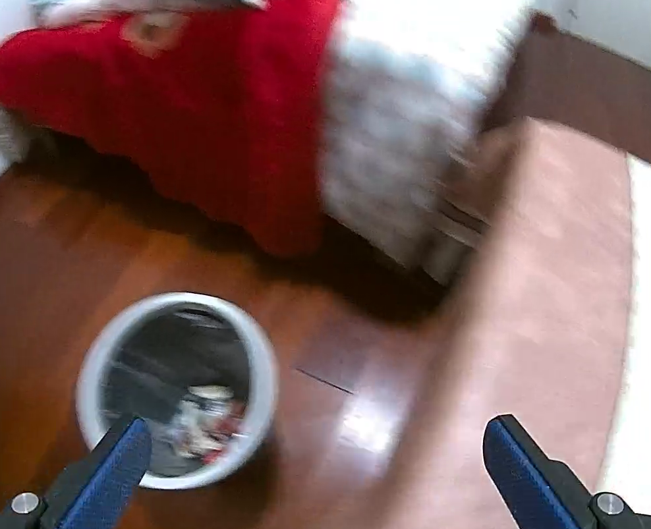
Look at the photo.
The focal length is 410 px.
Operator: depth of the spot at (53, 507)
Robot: About 0.058 m.
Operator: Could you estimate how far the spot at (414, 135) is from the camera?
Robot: About 0.508 m.
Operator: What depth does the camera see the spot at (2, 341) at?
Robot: About 0.811 m.
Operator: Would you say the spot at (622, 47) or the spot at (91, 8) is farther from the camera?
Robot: The spot at (622, 47).
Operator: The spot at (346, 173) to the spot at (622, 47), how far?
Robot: About 2.414 m.
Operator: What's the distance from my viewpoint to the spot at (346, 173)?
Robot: About 0.612 m.
